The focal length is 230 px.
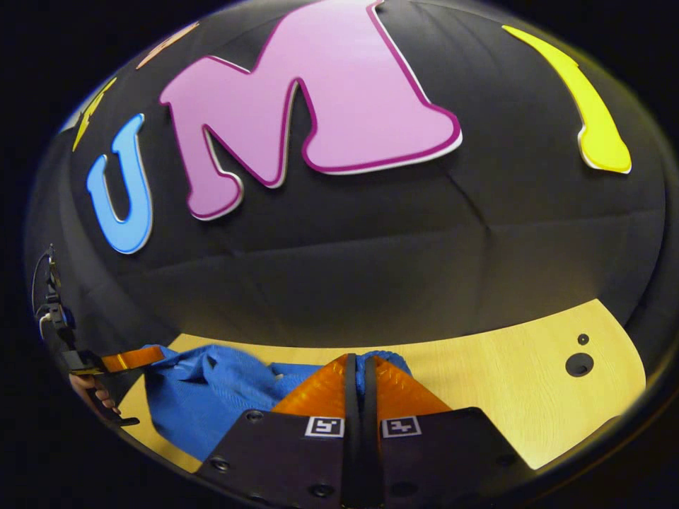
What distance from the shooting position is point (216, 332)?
1.538 ft

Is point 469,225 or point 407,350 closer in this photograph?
point 469,225

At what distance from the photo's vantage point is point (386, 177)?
191 mm

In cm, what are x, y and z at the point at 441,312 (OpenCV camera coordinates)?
(14.2, 9.2, 28.3)

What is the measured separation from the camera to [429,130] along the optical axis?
154 mm

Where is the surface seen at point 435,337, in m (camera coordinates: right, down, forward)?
(0.156, 0.156, 0.323)

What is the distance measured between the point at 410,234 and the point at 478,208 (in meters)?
0.08

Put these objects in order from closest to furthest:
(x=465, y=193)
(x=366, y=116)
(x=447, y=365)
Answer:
(x=366, y=116) < (x=465, y=193) < (x=447, y=365)

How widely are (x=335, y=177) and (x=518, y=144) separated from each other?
0.19 metres

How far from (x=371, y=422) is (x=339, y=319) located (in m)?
0.27

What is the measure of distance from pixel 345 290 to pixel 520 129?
297 mm

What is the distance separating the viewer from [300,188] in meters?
0.21

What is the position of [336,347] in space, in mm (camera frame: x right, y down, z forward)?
(-8, 196, 386)

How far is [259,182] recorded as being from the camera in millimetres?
218

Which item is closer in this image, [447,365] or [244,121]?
[244,121]

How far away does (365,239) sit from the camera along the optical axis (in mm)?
235

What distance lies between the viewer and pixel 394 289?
0.27 m

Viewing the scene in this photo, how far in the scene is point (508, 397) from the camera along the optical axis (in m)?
0.17

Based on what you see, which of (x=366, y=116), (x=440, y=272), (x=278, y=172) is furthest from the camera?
(x=440, y=272)

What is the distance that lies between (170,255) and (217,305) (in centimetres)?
14.1

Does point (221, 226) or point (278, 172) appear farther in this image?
point (221, 226)

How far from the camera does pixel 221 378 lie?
21.4 centimetres

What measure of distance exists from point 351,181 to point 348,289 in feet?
0.50
